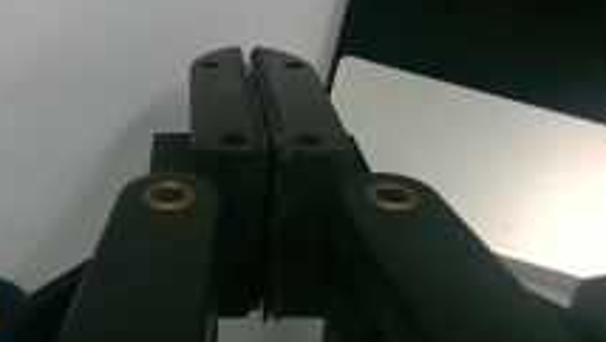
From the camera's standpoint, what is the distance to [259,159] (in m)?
0.080

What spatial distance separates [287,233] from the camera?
0.082 m

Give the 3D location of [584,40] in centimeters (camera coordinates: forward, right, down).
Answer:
(13.1, 5.5, -2.6)

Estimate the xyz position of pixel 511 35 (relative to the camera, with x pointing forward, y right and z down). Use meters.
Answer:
(0.129, 0.041, -0.027)

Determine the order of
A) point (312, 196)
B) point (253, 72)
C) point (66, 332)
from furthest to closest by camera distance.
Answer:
1. point (253, 72)
2. point (312, 196)
3. point (66, 332)

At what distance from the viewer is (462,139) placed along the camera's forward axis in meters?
0.121

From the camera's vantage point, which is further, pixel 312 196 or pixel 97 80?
pixel 97 80

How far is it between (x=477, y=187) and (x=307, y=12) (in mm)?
47

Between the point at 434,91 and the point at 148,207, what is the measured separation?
71 millimetres

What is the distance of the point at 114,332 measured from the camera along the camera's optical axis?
0.053 meters

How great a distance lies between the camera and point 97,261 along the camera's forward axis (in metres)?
0.062

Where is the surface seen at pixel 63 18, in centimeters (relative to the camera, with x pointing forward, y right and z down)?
(11.6, -4.8, -3.1)

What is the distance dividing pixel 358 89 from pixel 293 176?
46 millimetres

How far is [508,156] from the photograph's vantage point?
12.1 centimetres

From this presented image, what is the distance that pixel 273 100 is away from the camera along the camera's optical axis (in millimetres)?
91

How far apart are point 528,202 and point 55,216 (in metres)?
0.084

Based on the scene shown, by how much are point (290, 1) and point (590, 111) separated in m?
0.061

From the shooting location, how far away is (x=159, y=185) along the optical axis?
75 millimetres

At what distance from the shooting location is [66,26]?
0.116 meters

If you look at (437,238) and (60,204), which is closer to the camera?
(437,238)

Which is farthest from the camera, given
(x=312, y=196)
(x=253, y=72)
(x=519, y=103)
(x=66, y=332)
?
(x=519, y=103)

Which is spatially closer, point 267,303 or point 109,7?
point 267,303

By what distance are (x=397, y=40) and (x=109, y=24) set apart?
2.28 inches
